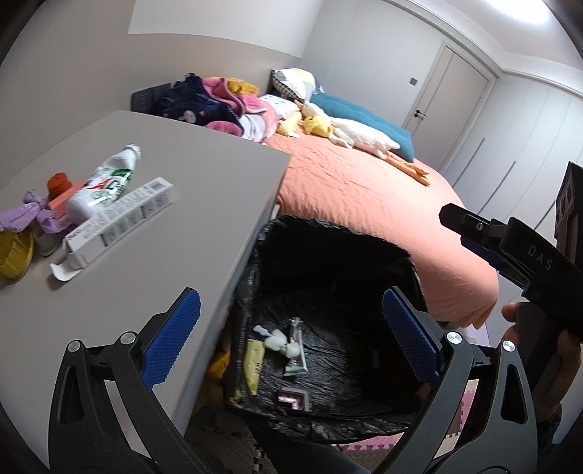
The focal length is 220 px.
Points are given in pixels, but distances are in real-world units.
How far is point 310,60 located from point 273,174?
2.720m

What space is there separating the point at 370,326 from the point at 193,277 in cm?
45.3

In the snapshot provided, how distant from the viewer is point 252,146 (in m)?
0.406

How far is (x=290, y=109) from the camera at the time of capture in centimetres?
139.3

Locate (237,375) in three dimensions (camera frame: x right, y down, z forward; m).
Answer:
(-0.065, 0.163, 0.215)

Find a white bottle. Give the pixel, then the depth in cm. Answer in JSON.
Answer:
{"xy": [104, 182], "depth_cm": 18.7}

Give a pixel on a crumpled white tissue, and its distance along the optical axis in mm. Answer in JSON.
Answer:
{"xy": [278, 341], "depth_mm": 430}

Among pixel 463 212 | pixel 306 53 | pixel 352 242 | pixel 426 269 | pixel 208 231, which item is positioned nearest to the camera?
pixel 463 212

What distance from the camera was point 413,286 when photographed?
0.402 meters

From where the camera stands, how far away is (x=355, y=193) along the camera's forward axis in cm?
100.6

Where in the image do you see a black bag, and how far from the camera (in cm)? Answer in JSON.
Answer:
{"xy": [338, 251], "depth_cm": 47.8}

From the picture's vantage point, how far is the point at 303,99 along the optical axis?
156.1cm

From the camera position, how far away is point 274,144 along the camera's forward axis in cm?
108.9

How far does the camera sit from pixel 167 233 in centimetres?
21.5

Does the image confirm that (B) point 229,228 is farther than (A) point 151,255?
Yes

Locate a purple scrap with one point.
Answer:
[28,215]

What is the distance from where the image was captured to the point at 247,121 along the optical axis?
0.719m

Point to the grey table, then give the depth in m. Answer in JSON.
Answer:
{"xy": [190, 204], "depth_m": 0.254}

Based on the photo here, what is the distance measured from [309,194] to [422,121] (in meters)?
2.632

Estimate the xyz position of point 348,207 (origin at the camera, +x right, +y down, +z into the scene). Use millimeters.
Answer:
(227, -104, 906)

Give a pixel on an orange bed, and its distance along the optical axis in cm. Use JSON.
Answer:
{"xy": [364, 197], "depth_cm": 101.8}

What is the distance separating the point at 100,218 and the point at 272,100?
1.539 m

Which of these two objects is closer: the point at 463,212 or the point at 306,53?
the point at 463,212
